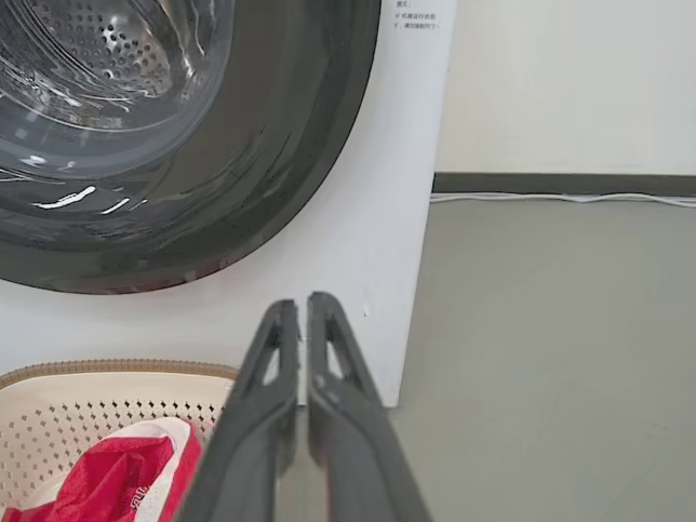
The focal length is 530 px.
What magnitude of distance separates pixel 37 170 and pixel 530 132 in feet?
2.870

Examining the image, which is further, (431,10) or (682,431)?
(682,431)

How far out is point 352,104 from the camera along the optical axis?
39.7 centimetres

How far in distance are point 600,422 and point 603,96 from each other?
2.029 feet

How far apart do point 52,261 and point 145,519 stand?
0.804 feet

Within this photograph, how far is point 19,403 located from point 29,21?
0.355 metres

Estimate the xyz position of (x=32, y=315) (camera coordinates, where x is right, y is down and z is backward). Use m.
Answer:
(-0.342, 0.059, -0.551)

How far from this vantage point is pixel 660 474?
61.7 centimetres

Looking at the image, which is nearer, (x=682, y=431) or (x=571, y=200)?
(x=682, y=431)

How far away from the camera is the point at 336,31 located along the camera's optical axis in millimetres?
369

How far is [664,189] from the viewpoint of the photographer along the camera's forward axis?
1.132 metres

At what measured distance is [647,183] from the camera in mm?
1125

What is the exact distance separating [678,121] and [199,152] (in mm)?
981

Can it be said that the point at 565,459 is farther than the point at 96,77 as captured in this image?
Yes

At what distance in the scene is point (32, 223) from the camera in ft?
1.489

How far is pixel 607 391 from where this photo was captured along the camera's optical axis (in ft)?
2.338

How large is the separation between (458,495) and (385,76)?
435 millimetres

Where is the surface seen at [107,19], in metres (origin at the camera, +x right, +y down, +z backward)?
(-0.196, -0.197, -0.421)

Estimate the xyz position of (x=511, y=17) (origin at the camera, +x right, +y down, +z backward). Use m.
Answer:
(0.268, -0.402, -0.915)

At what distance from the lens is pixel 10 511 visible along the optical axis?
0.483 metres

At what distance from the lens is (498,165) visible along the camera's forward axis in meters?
1.086

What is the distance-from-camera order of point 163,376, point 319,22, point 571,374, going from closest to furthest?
point 319,22 → point 163,376 → point 571,374

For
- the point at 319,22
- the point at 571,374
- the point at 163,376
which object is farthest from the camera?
the point at 571,374
